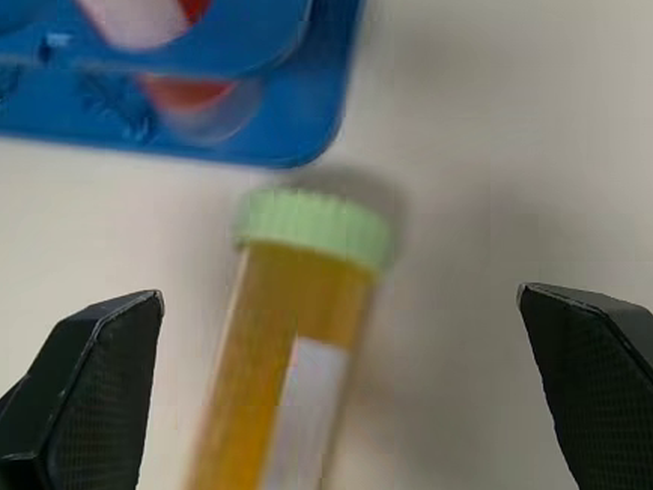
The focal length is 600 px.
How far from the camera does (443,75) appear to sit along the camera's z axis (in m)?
0.159

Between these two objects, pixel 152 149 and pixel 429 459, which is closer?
pixel 429 459

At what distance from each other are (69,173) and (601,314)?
0.140 metres

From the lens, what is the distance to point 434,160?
0.152m

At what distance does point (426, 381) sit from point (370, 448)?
0.019 meters

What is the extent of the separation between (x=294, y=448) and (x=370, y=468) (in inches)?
0.70

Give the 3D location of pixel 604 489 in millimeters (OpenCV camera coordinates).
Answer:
(38, 33, 80)

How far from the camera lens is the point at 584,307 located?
8.7cm

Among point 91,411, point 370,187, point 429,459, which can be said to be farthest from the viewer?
point 370,187

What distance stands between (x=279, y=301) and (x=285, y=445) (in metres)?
0.031

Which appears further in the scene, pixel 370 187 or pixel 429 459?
pixel 370 187

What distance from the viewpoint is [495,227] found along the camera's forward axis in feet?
0.473

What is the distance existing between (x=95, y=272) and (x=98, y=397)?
0.087 metres

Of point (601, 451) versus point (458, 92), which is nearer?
point (601, 451)

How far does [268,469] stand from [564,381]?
2.51 inches

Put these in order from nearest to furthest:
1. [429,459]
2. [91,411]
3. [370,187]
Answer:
[91,411]
[429,459]
[370,187]

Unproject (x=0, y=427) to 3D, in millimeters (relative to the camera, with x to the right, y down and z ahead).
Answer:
(-36, 20, 62)

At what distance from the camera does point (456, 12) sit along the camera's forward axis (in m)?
0.164

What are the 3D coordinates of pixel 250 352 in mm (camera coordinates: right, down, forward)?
(-17, 24, 129)

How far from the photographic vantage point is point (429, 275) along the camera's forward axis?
5.57 inches

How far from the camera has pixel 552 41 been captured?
0.518ft

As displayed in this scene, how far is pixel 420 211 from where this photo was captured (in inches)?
5.81

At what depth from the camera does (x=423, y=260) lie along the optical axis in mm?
143
